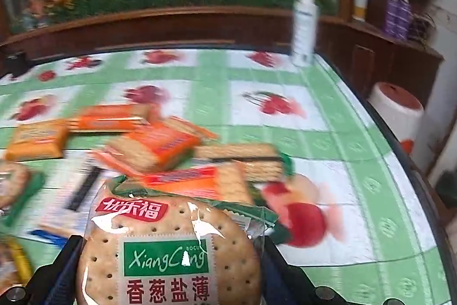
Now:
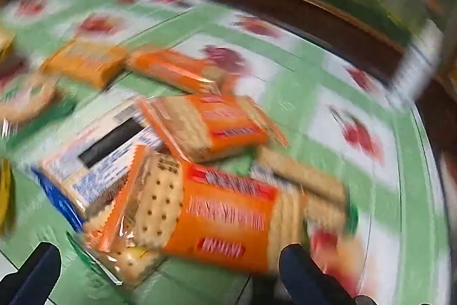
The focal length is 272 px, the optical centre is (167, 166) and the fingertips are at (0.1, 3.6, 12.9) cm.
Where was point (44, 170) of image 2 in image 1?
[43, 227]
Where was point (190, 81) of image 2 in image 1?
[124, 123]
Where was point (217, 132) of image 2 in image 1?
[158, 150]
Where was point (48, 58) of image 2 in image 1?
[6, 148]
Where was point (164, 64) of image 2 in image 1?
[99, 118]
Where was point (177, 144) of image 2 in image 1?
[133, 169]
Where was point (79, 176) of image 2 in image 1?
[73, 219]
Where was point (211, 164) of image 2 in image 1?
[163, 172]
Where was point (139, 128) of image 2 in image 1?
[102, 170]
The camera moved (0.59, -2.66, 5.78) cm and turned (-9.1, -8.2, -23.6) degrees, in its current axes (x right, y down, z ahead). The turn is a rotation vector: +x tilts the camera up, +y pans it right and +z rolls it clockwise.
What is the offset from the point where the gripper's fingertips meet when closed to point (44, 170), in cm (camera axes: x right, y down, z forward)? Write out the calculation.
Match in image 1: (43, 227)
Lens distortion: too large to triangulate
Depth ≈ 18.1 cm
Right of the camera ≈ -8.9 cm
Down from the camera ≈ 0.3 cm
Offset = (right, down, depth) - fingertips = (-8.9, 0.3, 18.1) - (0.1, 3.6, 12.9) = (-9.0, -3.3, 5.2) cm
If I closed now, would that point be between the fingertips? no
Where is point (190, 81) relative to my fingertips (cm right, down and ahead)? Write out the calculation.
Match in image 1: (124, 123)
Lens distortion: small
With the camera's turn undone = (124, 123) rotated by (9.1, 8.2, 23.6) degrees = (192, 73)
Shift in y = 73 - 81 = -8 px, too small to triangulate
Depth ≈ 25.6 cm
Right of the camera ≈ 2.2 cm
Down from the camera ≈ -8.4 cm
Offset = (right, down, depth) - fingertips = (2.2, -8.4, 25.6) - (0.1, 3.6, 12.9) = (2.1, -12.0, 12.7) cm
If I closed now, would that point be between the fingertips? no
